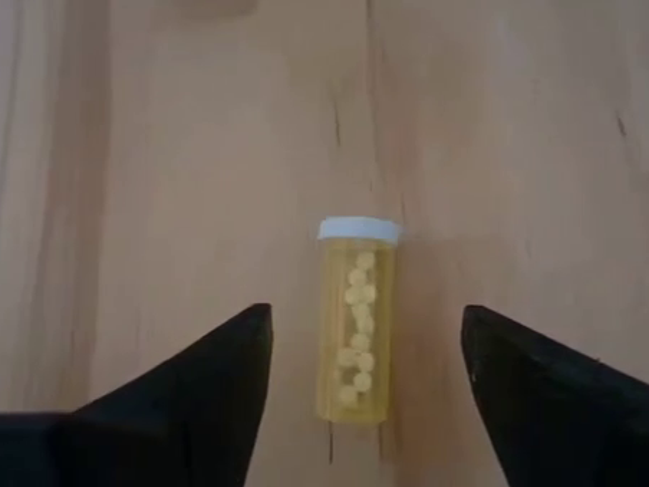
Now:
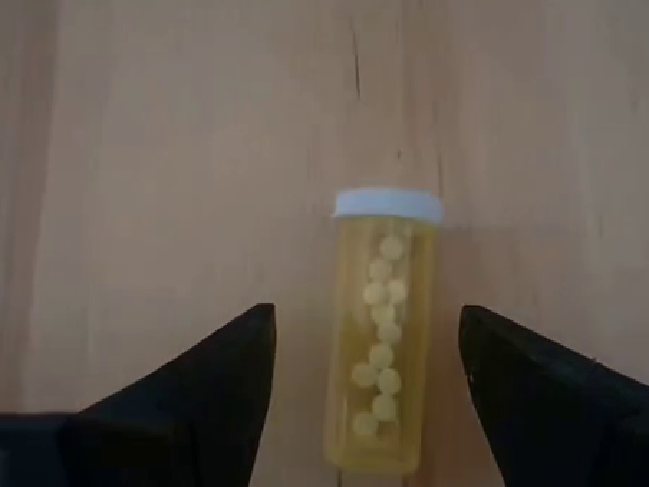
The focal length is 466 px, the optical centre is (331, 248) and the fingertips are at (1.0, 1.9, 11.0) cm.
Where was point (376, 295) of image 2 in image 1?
[354, 297]
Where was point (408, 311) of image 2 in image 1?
[377, 308]
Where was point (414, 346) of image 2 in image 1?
[381, 334]
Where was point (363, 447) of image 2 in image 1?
[347, 409]
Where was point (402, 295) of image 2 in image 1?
[373, 296]
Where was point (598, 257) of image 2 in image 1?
[529, 264]
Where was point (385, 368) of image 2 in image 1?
[363, 352]
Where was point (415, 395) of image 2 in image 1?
[383, 371]
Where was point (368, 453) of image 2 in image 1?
[350, 412]
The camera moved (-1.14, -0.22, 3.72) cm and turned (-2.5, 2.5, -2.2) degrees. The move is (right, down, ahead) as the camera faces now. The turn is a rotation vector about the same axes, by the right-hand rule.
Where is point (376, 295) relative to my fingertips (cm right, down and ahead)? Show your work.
In image 1: (354, 297)
Lens distortion: small
Corrected for the turn = (354, 297) rotated by (2.5, -2.5, 2.2) degrees = (332, 277)
Disparity in x = 332 - 376 = -44 px
Pixels from centre = 332 - 331 = 1 px
Depth = (focal length * move right - pixels from centre * move ahead) / disparity = (466 * (-1.14) - 1 * 3.72) / (-44) = (-531.24 - 3.72) / (-44) = -534.96 / (-44) = 12.2 cm
Right of the camera = (x - centre x) * depth / focal length = (376 - 331) * 12.2 / 466 = 1.2 cm
Down from the camera = (y - centre y) * depth / focal length = (295 - 248) * 12.2 / 466 = 1.2 cm
Offset = (right, down, depth) - fingertips = (1.2, 1.2, 12.2) - (1.0, 1.9, 11.0) = (0.2, -0.7, 1.2) cm
Between the fingers? maybe
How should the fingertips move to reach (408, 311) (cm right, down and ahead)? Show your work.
In image 1: (377, 308)
Lens distortion: small
Corrected for the turn = (377, 308) rotated by (2.5, -2.5, 2.2) degrees = (354, 289)
Disparity in x = 354 - 408 = -54 px
Pixels from centre = 354 - 331 = 23 px
Depth = (focal length * move right - pixels from centre * move ahead) / disparity = (466 * (-1.14) - 23 * 3.72) / (-54) = (-531.24 - 85.56) / (-54) = -616.8 / (-54) = 11.4 cm
Right of the camera = (x - centre x) * depth / focal length = (408 - 331) * 11.4 / 466 = 1.9 cm
Down from the camera = (y - centre y) * depth / focal length = (311 - 248) * 11.4 / 466 = 1.5 cm
Offset = (right, down, depth) - fingertips = (1.9, 1.5, 11.4) - (1.0, 1.9, 11.0) = (0.9, -0.4, 0.4) cm
Between the fingers? maybe
